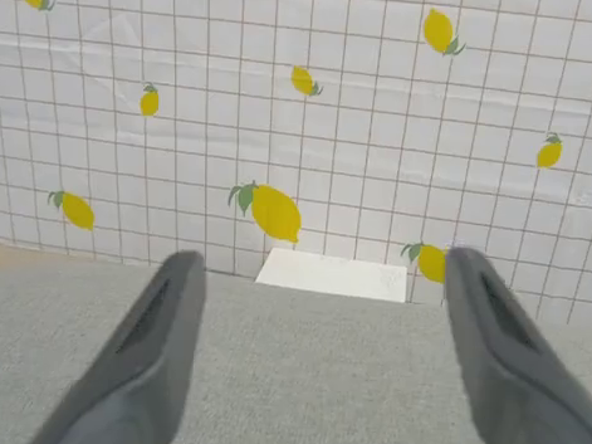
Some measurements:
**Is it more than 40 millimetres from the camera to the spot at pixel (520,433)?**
Yes.

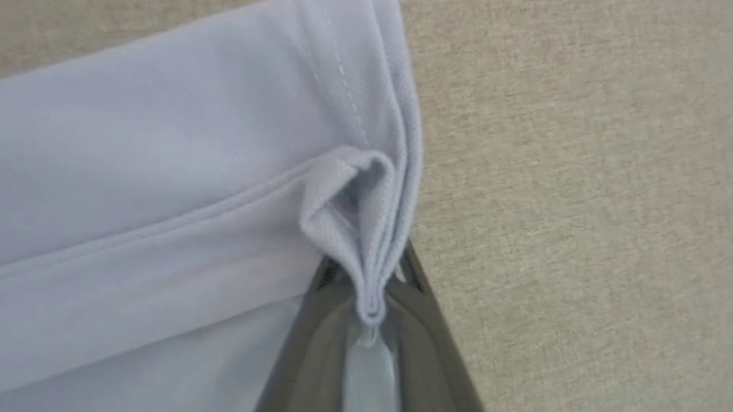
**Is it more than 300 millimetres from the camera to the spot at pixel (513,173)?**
No.

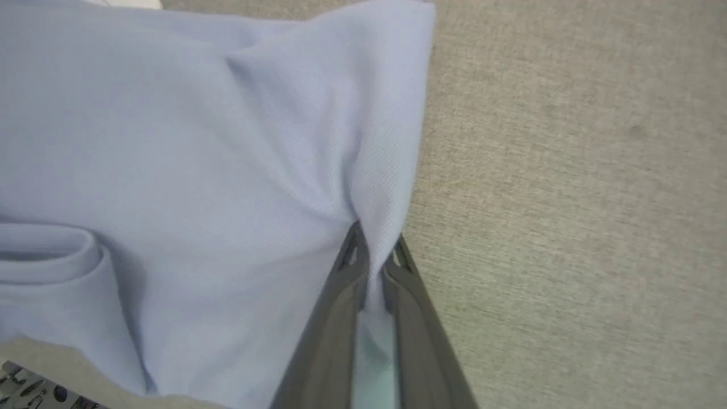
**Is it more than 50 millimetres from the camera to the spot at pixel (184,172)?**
Yes.

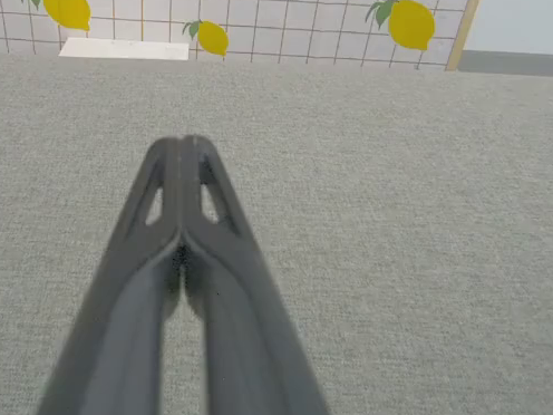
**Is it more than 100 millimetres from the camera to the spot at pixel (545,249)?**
Yes.

